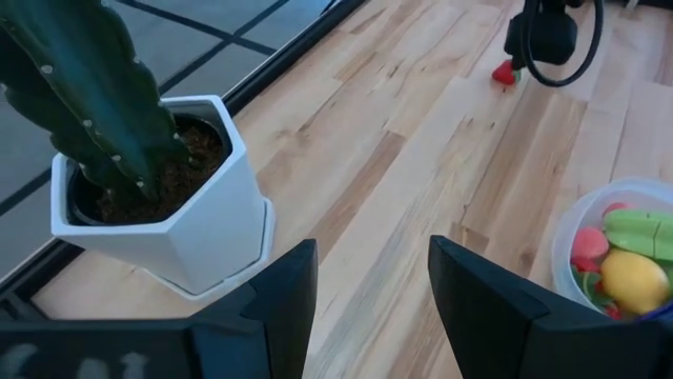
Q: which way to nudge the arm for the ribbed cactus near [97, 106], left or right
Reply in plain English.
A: Looks like left.
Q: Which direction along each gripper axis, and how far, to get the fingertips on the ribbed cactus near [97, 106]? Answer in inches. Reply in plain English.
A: Move the gripper 5.5 inches left, 1.5 inches up and 3.4 inches forward.
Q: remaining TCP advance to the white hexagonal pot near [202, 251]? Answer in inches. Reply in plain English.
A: 4.8 inches ahead.
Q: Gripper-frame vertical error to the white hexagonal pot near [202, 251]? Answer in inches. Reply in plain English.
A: Go 2.8 inches down.
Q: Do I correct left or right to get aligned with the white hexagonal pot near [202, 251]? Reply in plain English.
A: Should be left.
